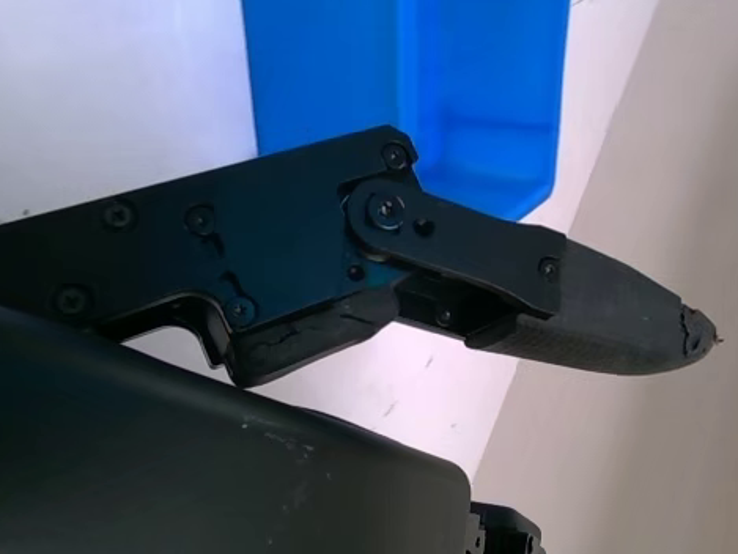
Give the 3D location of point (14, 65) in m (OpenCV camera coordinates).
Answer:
(-0.094, -0.056, 0.177)

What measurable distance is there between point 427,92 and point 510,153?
60 mm

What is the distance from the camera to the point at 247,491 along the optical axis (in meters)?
0.065

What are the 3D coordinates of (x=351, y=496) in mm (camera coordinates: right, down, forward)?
(-2, 26, 73)

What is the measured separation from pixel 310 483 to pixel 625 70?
72.2 cm

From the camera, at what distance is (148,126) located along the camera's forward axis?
21.3 centimetres

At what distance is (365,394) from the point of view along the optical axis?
39.2 centimetres

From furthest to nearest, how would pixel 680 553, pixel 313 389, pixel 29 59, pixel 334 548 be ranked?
pixel 680 553 → pixel 313 389 → pixel 29 59 → pixel 334 548

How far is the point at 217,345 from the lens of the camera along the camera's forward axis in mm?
84

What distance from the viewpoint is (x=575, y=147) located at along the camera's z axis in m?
0.591

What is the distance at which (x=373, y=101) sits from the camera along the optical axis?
0.208 m

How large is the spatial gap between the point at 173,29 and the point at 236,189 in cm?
15.5

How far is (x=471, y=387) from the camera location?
1.822ft

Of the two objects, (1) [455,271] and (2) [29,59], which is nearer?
(1) [455,271]

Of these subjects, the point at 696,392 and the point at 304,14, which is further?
the point at 696,392

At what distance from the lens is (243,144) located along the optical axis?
0.808 feet

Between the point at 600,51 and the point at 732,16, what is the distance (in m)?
0.419

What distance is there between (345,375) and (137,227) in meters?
0.294

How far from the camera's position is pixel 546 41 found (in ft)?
1.056

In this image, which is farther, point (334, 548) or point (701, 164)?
point (701, 164)

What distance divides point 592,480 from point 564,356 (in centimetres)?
73.4

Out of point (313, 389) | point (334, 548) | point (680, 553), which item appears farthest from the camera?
point (680, 553)

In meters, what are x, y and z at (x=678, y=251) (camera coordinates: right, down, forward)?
(0.417, -0.035, 0.797)
